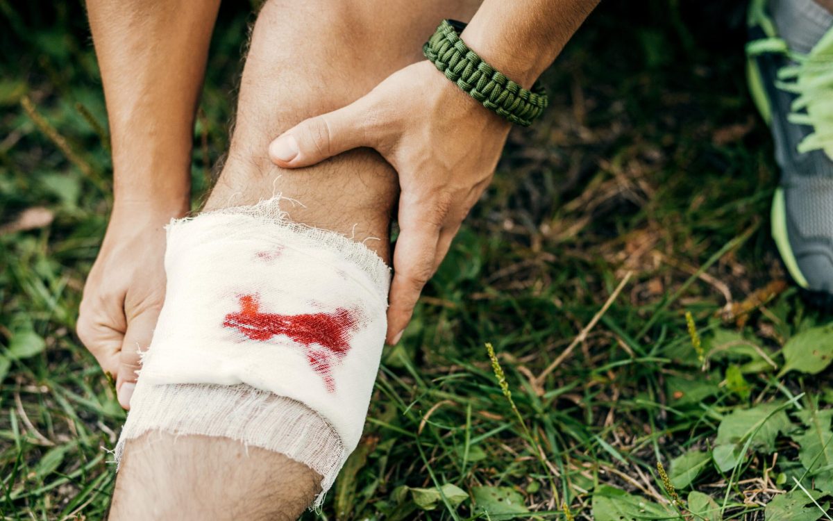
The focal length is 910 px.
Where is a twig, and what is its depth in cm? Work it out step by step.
Pixel: (579, 336)
Edge pixels: (534, 387), (632, 271)
Size in pixels = √((632 − 534)² + (387 − 271)²) = 152 px
Real size ≈ 9.8 cm
Distance from the camera = focal length × real size / size in pixels = 910 × 9.8 / 152 = 58.7 cm
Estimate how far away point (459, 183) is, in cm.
52.3
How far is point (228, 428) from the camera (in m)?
0.424
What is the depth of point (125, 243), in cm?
54.4
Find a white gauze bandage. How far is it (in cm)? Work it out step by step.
Pixel: (263, 337)
Edge pixels: (243, 442), (275, 201)
Size in pixels = √((275 − 243)² + (442 − 201)²) = 243 px
Real size ≈ 11.8 cm
Distance from the camera = focal length × real size / size in pixels = 910 × 11.8 / 243 = 44.2 cm
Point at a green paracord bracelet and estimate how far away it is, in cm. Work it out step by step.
Pixel: (482, 76)
Edge pixels: (430, 37), (537, 117)
Size in pixels = √((537 − 430)² + (117 − 37)²) = 134 px
Real size ≈ 7.3 cm
Distance from the camera = focal length × real size / size in pixels = 910 × 7.3 / 134 = 49.6 cm
